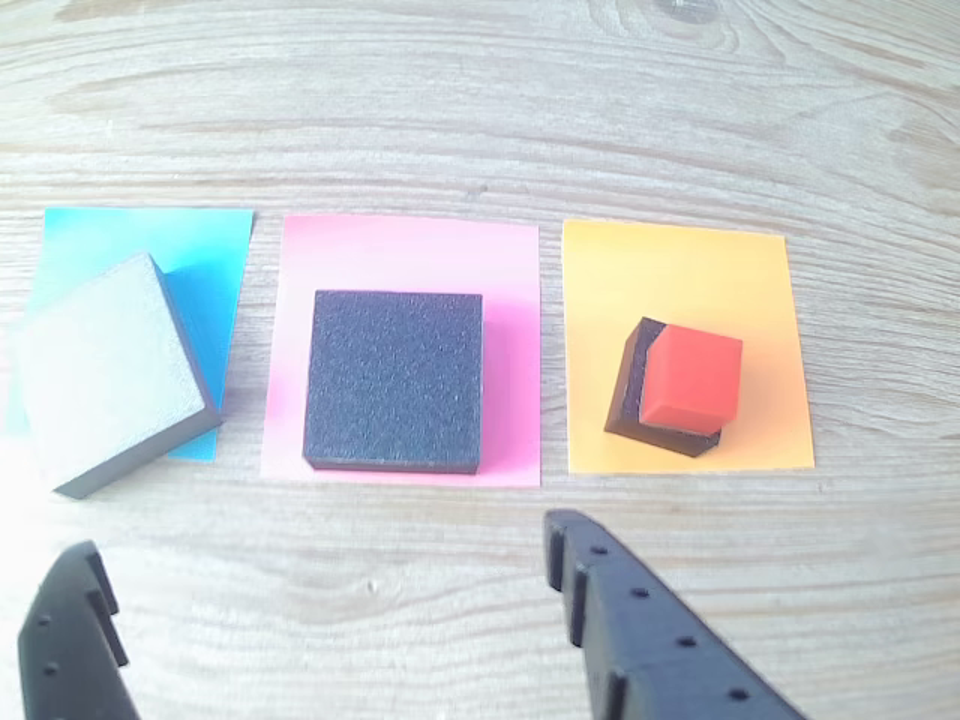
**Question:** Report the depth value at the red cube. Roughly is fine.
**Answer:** Approximately 0.27 metres.

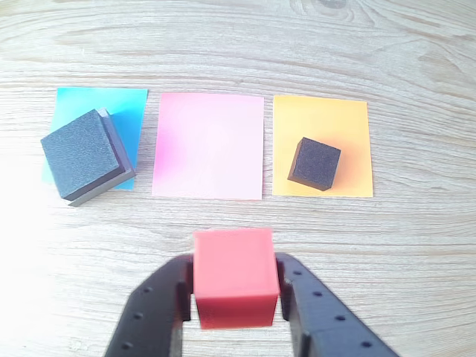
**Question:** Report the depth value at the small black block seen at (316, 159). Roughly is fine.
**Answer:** Approximately 0.32 metres.

